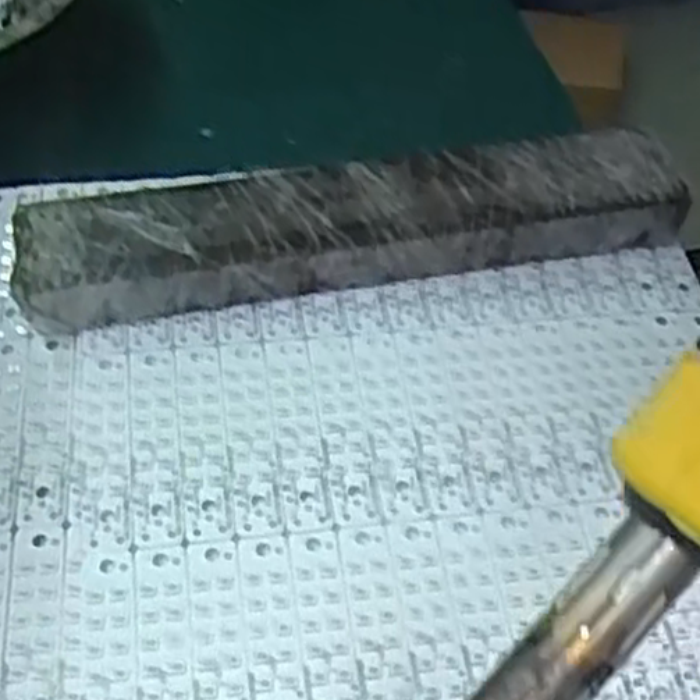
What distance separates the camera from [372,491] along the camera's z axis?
27.1 centimetres

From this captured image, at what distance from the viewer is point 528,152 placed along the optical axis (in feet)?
1.051

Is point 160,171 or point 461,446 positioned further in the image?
point 160,171

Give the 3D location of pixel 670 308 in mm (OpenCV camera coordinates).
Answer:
(93, -12, 316)

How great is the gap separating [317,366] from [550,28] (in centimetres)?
139.4

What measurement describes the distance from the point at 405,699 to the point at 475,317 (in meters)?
0.114

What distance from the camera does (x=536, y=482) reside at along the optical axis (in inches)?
10.82

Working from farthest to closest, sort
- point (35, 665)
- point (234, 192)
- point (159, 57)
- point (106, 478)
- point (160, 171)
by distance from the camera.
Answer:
point (159, 57) > point (160, 171) > point (234, 192) > point (106, 478) > point (35, 665)

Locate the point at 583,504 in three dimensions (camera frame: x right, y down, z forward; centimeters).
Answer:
(5.9, 3.9, 27.2)

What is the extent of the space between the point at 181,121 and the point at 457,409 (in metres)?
0.150

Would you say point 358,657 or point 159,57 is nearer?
point 358,657

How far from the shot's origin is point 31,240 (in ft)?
0.959

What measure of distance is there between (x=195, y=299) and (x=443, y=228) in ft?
0.234

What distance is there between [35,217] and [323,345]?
0.085 m

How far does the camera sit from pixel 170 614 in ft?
0.812

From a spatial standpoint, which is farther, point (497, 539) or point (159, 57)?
point (159, 57)

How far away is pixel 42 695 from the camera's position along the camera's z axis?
9.33 inches

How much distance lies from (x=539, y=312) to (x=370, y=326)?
1.93 inches

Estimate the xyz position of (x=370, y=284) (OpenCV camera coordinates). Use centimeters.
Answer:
(0.6, -1.9, 31.2)

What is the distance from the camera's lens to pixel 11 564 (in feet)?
0.842

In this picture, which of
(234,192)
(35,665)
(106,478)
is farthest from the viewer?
(234,192)

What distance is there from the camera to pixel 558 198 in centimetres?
31.4

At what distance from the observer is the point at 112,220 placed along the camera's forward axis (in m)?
0.299
